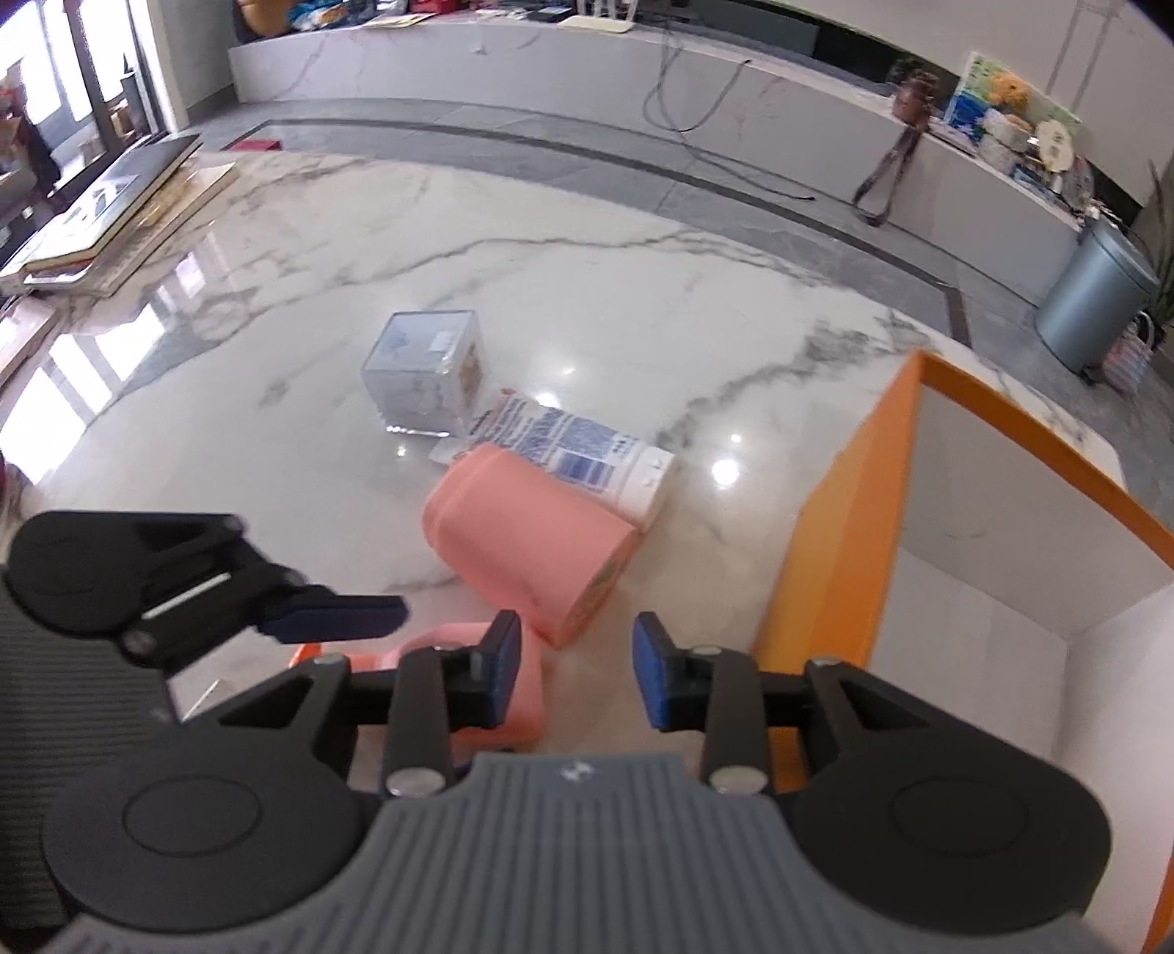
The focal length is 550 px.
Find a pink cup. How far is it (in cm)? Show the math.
Pixel: (519, 534)
Endpoints: (483, 597), (561, 482)
Size in pixels = sqrt((561 - 483)^2 + (597 - 482)^2) = 139 px
Physical size: about 5.4 cm
Distance = focal length * physical size / size in pixels = 550 * 5.4 / 139 = 21.4 cm
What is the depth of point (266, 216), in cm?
39.7
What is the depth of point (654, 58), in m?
1.136
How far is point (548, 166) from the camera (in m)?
1.221
